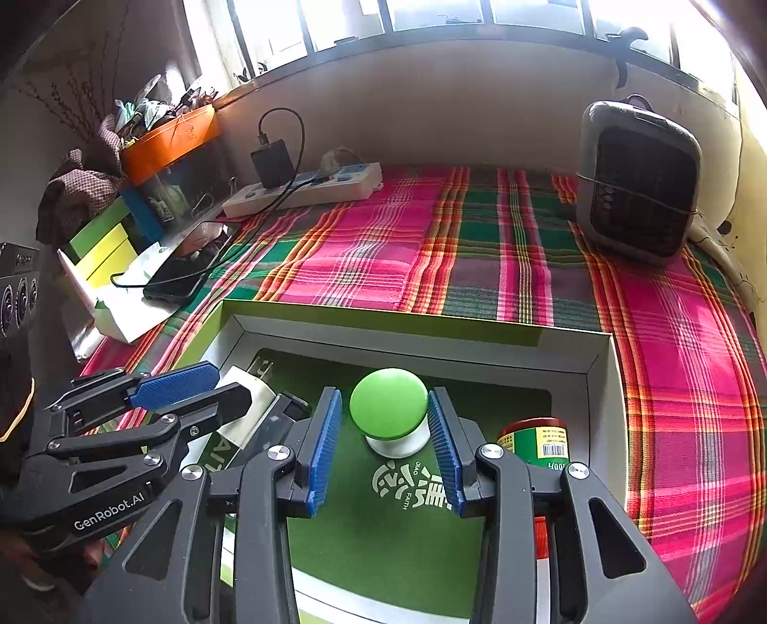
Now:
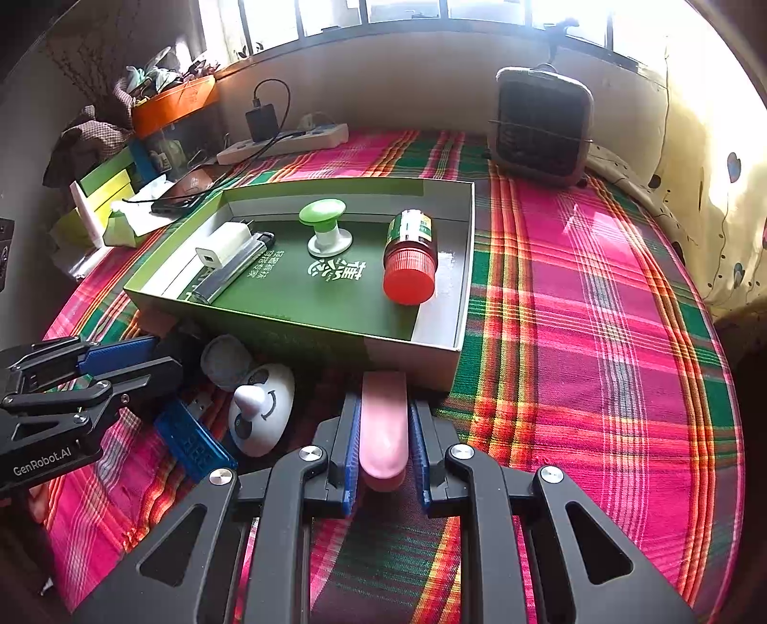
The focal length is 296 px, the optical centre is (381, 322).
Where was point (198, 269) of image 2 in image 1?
hidden
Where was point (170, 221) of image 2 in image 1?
[167, 314]
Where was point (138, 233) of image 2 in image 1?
[128, 338]
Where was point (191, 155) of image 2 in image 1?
[195, 200]
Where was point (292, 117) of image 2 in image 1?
[309, 154]
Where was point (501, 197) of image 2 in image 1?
[607, 303]
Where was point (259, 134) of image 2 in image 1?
[269, 181]
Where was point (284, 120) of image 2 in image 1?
[299, 159]
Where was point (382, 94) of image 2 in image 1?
[419, 122]
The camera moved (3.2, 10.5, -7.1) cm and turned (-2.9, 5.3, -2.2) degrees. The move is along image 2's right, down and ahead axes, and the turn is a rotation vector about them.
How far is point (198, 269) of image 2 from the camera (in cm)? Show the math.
Match in image 1: hidden, so can't triangulate
Estimated depth ~ 21.9 cm
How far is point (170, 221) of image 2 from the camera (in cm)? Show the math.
Match in image 1: (167, 314)
Lens distortion: too large to triangulate
Estimated depth ~ 30.2 cm
